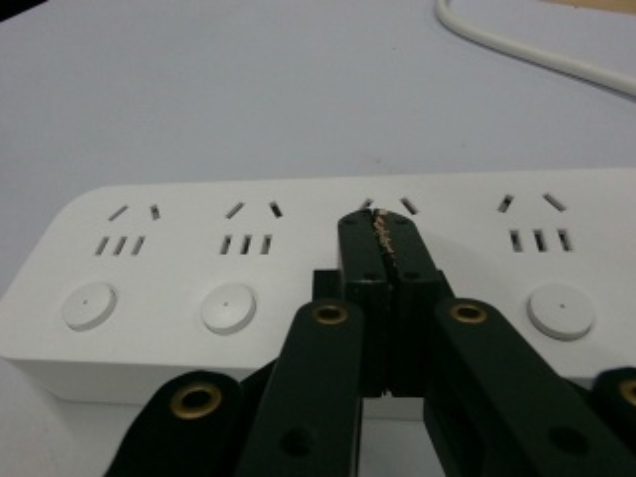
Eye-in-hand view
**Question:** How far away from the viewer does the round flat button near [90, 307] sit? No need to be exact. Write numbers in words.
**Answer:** Twelve centimetres

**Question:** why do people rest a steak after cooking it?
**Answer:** Resting lets the juices settle back into the meat so less runs out when you cut it.

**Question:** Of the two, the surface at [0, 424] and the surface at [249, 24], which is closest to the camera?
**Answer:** The surface at [0, 424]

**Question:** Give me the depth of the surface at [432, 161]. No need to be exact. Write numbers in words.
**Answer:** Nineteen centimetres

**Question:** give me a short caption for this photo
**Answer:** A dark gripper reaches over a white power strip.

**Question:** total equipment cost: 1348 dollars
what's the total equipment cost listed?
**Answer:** The total equipment cost is 1348 dollars.

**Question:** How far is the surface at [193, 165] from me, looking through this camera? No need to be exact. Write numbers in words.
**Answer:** Twenty-one centimetres

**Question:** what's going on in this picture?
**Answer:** a dark gripper with its jaws closed is positioned over a white power strip that has socket slots and round buttons, on a pale surface with a white cable behind it.

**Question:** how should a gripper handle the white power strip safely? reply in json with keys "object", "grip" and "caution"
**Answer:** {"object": "white power strip", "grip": "hold it by the outer edges of the casing", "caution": "keep the gripper tips out of the socket slots"}

